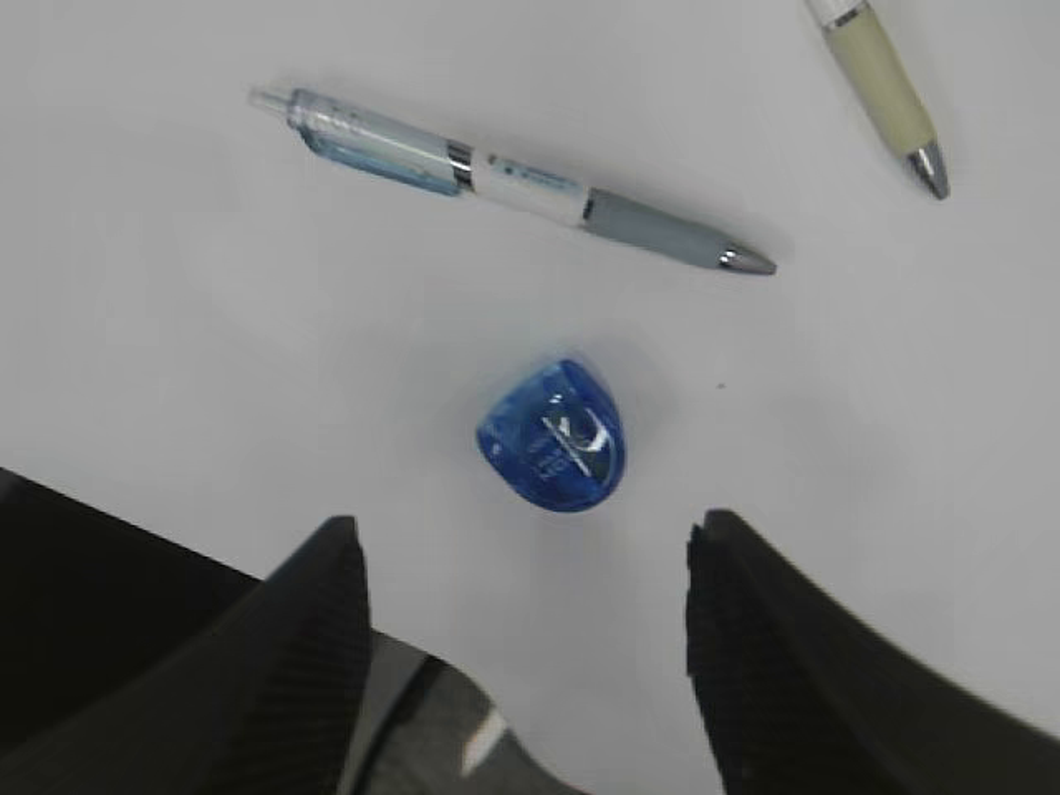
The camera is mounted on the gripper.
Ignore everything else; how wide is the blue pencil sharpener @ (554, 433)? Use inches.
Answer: Just about 1.5 in.
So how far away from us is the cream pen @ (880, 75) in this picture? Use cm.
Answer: Depth: 20.7 cm.
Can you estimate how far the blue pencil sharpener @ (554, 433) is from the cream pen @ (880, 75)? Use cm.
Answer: roughly 12.6 cm
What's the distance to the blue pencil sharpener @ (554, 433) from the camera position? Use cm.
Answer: Somewhere near 23.0 cm.
